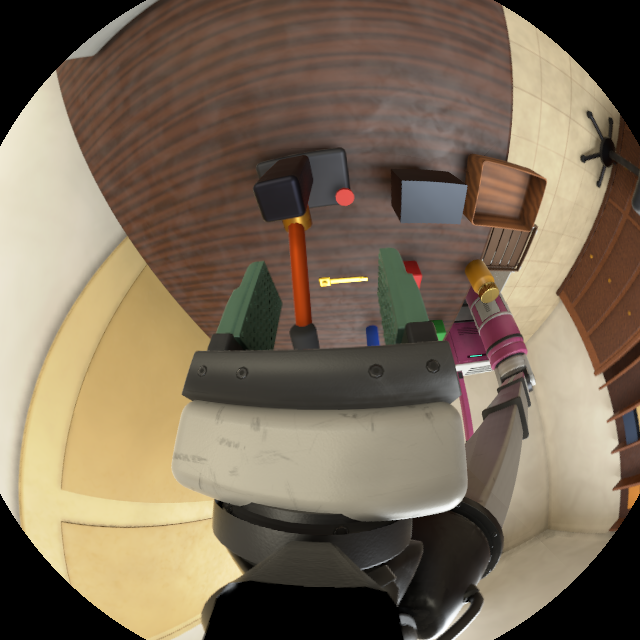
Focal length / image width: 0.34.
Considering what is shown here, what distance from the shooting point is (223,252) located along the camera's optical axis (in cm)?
42.7

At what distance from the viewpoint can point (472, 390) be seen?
6.987ft

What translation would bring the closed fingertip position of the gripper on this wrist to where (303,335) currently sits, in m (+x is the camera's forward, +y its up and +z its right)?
(0.081, -0.040, -0.019)

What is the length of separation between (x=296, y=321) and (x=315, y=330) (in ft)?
0.073

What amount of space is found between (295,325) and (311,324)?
0.055 feet

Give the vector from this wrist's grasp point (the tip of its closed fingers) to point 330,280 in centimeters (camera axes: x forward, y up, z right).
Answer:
(35.1, 6.3, 2.0)

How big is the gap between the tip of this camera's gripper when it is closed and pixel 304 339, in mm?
95

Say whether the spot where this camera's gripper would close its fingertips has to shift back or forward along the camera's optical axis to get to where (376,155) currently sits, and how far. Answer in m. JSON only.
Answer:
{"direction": "forward", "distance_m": 0.134}

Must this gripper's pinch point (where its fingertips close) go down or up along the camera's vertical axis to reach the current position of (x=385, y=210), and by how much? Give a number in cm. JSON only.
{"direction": "up", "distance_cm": 16.7}

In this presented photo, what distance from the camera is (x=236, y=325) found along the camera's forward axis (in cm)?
9.2

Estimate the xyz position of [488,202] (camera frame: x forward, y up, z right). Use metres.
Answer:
(0.283, 0.220, 0.315)

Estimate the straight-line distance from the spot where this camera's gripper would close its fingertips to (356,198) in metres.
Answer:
0.274

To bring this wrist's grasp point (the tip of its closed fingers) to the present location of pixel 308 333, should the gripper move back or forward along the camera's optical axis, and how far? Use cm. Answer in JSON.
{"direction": "forward", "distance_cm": 8.2}

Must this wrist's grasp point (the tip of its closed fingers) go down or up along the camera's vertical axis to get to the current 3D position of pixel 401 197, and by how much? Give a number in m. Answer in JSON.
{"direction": "up", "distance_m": 0.125}

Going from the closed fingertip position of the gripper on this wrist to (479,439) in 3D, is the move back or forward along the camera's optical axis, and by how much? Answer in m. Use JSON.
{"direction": "forward", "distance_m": 0.061}

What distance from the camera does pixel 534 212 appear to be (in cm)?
23.4

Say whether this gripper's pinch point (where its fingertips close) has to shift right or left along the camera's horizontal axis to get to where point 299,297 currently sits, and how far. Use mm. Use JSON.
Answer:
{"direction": "left", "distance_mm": 23}

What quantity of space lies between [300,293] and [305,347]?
0.054m

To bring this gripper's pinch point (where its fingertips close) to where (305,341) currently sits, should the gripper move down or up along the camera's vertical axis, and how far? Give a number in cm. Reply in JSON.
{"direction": "down", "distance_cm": 4.6}

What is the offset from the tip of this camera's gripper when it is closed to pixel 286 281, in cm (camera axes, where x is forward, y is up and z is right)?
(36.5, 6.3, -8.0)
